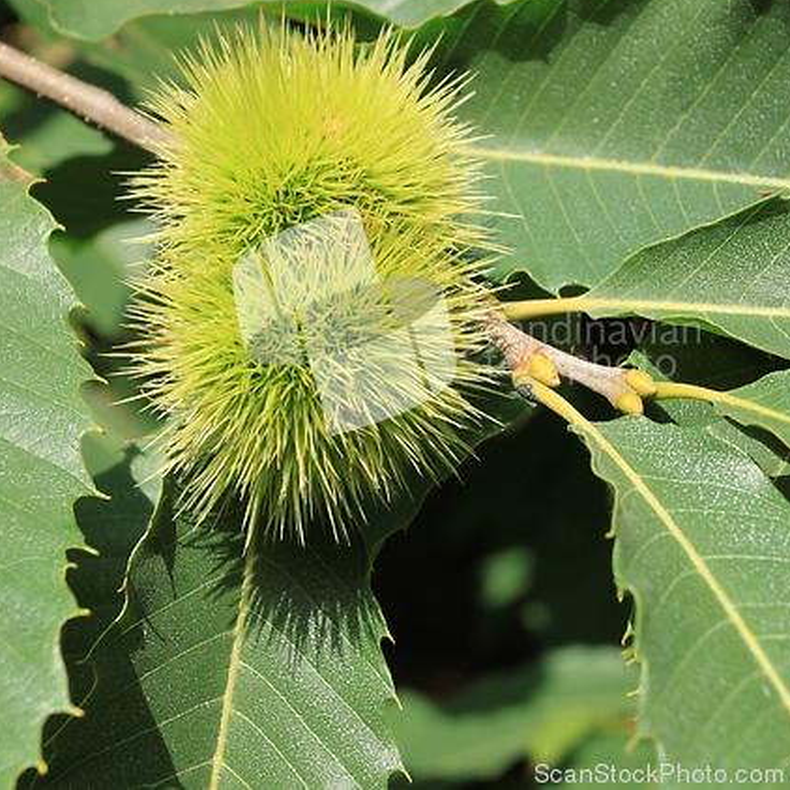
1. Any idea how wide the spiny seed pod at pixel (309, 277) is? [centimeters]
5.6cm
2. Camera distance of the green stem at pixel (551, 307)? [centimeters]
27.8cm
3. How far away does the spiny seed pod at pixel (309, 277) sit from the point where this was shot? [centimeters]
25.6cm
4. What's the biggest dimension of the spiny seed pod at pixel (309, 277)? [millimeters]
81mm
